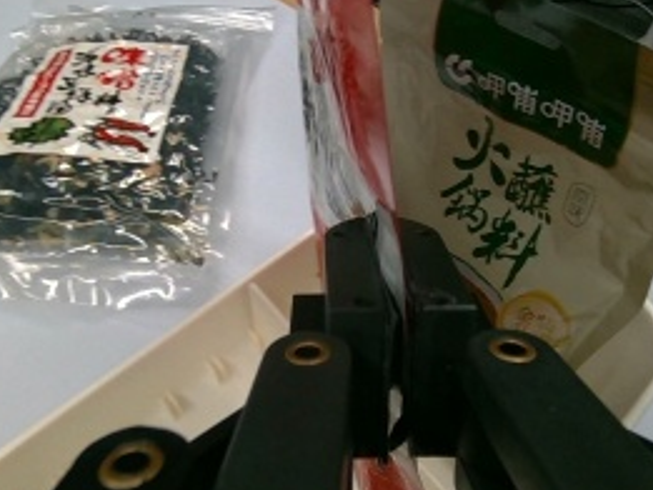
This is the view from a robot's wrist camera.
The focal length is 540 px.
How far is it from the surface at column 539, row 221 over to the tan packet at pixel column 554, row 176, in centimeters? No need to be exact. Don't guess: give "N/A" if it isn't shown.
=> 2
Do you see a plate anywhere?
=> No
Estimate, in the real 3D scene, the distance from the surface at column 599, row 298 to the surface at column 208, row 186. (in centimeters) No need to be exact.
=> 21
